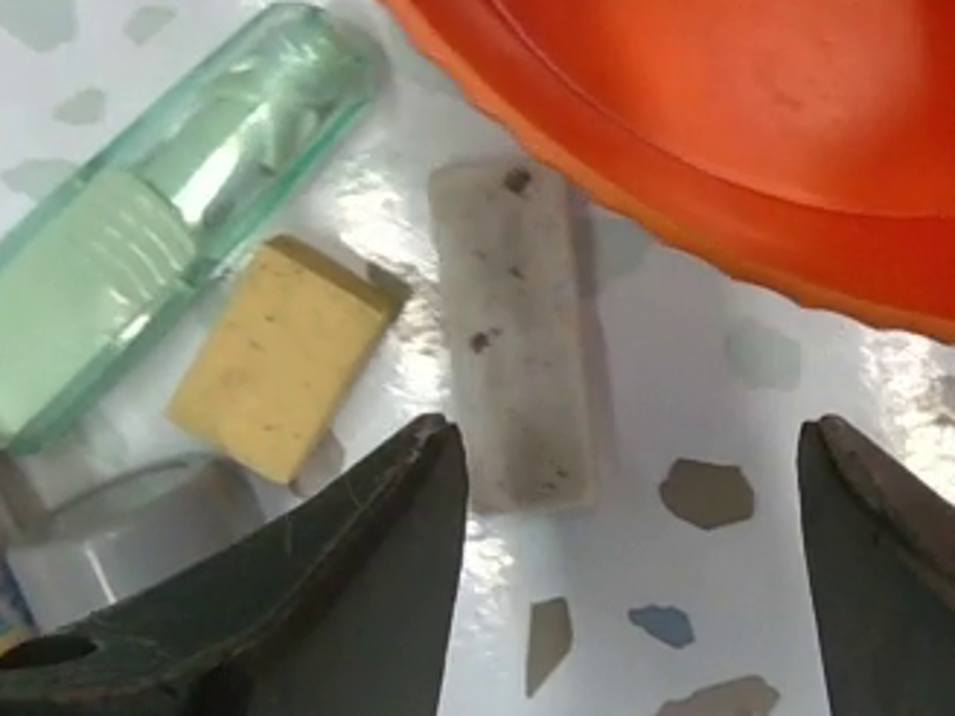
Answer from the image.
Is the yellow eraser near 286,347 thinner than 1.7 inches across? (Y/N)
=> Y
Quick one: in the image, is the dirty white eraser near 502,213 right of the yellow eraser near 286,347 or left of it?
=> right
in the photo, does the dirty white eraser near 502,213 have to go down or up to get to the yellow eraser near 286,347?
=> down
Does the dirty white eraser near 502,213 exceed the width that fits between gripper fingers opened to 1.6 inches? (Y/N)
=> N
